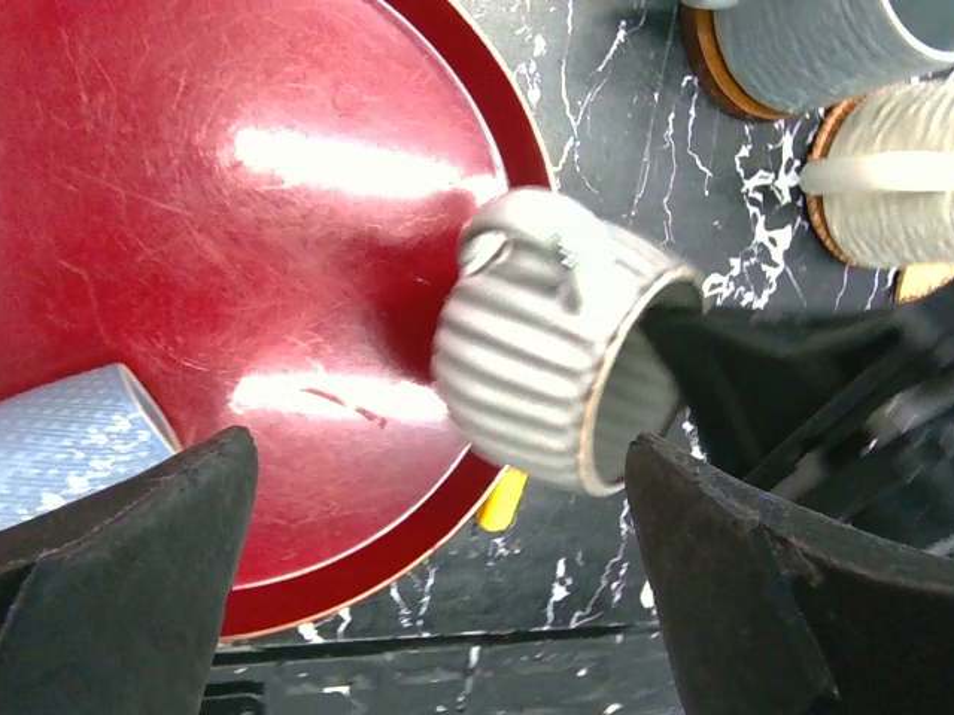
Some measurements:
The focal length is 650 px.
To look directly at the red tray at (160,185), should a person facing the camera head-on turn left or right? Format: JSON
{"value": "right"}
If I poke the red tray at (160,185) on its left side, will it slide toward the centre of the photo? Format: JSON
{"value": "yes"}
